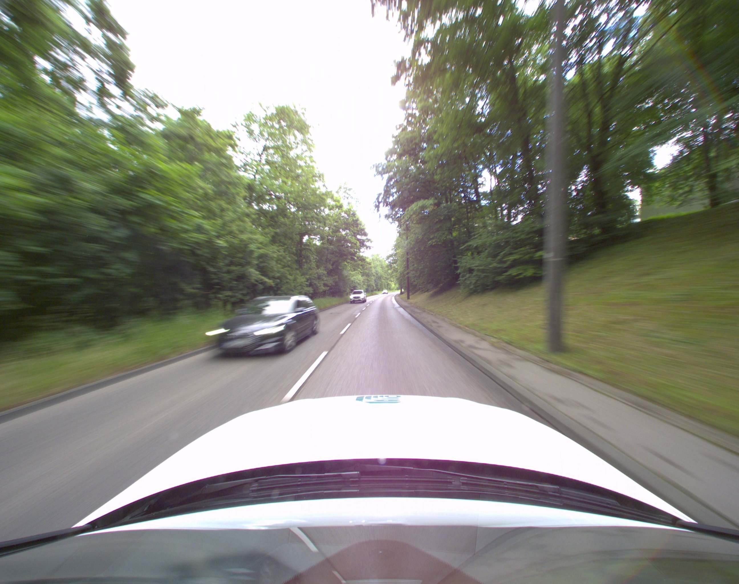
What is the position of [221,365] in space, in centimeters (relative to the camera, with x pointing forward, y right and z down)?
(594, -330, 160)

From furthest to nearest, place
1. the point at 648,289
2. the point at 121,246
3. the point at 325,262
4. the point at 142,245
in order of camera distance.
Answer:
the point at 325,262, the point at 142,245, the point at 121,246, the point at 648,289

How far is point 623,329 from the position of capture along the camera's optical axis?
5.31 m

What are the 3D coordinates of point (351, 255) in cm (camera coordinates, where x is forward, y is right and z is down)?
(4215, -348, -533)

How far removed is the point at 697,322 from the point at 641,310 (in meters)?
1.05

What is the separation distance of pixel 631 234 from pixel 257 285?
58.4ft

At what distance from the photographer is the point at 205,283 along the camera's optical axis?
1096 centimetres

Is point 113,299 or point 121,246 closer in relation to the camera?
point 121,246

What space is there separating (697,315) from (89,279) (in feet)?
41.7

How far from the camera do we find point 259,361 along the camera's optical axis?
6.19 m

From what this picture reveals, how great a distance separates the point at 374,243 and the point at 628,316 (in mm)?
35203

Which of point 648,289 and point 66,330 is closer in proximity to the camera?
point 648,289

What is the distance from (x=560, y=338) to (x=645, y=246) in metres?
6.94

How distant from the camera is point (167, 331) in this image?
6558 millimetres

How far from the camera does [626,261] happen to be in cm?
864

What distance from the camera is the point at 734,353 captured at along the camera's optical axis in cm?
361

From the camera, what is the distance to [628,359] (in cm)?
431

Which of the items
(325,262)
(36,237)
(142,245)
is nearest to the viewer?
(36,237)

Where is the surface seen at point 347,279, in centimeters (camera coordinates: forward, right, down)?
(4618, -459, -172)

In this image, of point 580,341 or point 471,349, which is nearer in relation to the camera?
point 580,341

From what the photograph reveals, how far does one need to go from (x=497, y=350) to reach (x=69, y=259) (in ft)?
31.0

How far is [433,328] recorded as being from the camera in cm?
1018

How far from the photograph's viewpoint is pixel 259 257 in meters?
15.2
